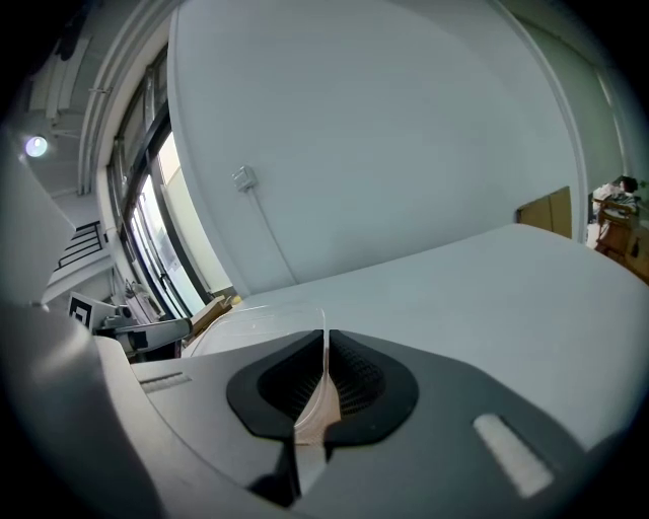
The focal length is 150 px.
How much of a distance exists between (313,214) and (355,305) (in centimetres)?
37.9

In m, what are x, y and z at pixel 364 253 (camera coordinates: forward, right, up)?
(0.590, 0.148, 0.008)

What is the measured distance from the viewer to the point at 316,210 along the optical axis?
571 millimetres

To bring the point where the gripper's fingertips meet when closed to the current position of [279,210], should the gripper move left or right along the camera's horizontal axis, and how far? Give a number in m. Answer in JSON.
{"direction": "left", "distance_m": 0.189}

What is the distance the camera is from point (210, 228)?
0.681 metres

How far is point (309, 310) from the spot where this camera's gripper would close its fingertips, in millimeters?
324

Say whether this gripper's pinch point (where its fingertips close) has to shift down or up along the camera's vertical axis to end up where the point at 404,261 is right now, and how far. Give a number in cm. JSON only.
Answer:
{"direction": "up", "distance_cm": 3.8}

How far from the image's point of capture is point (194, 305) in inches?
58.94

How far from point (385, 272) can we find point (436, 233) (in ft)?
0.953

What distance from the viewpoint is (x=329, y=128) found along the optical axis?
0.456 metres

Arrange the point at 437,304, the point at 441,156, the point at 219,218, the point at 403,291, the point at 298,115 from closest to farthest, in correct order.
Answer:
the point at 437,304, the point at 403,291, the point at 441,156, the point at 298,115, the point at 219,218

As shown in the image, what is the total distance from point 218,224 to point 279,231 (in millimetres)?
361

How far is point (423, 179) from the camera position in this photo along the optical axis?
457mm

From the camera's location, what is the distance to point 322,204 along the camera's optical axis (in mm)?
559

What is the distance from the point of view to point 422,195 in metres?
0.476

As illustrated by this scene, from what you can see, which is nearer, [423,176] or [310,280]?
[423,176]

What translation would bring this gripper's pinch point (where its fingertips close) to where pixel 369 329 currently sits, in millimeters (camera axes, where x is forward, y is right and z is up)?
(163, 88, -89)

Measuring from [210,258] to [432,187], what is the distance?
1.664m

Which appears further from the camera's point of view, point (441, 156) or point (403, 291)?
point (441, 156)

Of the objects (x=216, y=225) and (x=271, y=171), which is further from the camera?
(x=216, y=225)

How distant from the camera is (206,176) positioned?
0.603 meters

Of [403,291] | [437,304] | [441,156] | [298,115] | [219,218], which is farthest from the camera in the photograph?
[219,218]

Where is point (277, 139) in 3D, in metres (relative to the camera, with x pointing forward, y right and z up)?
(0.499, -0.195, 0.458)

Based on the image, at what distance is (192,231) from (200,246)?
6.78 inches

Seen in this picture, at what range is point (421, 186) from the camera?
1.530ft

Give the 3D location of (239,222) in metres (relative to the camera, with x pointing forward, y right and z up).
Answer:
(0.653, -0.410, 0.158)

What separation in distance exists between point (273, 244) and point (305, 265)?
0.563 feet
